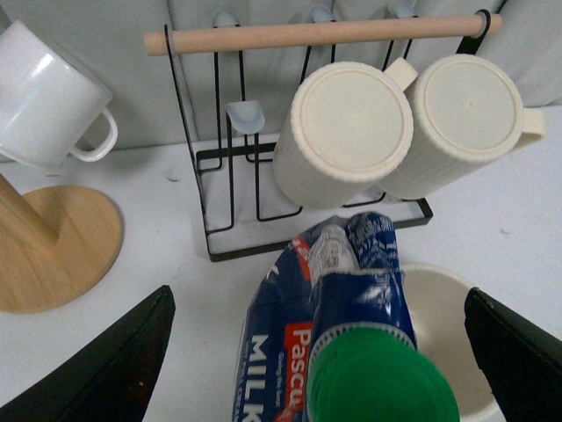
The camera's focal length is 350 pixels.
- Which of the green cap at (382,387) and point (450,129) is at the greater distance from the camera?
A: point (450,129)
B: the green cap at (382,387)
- A
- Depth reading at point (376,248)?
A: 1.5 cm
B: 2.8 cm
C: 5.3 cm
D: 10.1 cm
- D
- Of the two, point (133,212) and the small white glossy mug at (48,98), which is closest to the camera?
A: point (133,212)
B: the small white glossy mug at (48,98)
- B
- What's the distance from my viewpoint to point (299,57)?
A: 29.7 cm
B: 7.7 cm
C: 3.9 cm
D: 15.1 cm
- A
